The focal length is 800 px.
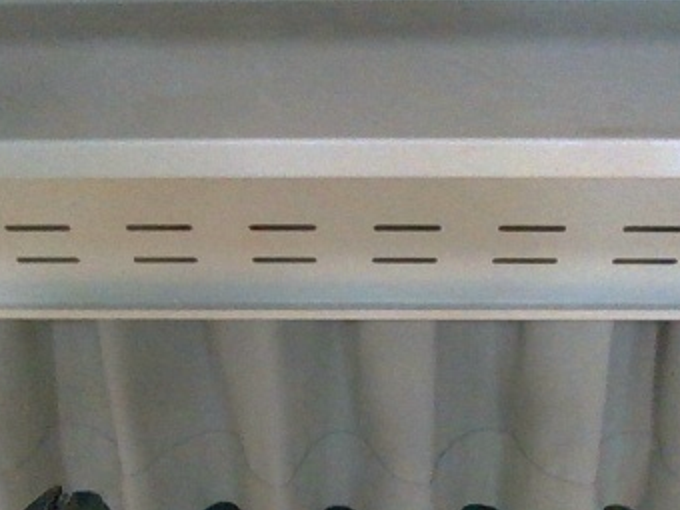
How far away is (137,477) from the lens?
750 millimetres

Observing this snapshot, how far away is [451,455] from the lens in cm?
78.3

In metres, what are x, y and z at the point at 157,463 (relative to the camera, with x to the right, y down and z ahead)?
(-0.180, 0.204, 0.761)

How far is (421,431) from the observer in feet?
2.417

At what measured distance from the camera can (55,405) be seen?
0.761 m

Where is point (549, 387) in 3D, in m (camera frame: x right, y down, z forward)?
(0.190, 0.121, 0.728)

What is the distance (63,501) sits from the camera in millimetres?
95

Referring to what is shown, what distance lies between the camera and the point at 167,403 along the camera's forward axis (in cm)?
75.1

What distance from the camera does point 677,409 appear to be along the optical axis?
738mm

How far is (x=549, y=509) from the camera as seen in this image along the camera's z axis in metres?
0.774

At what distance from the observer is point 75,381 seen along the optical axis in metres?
0.755
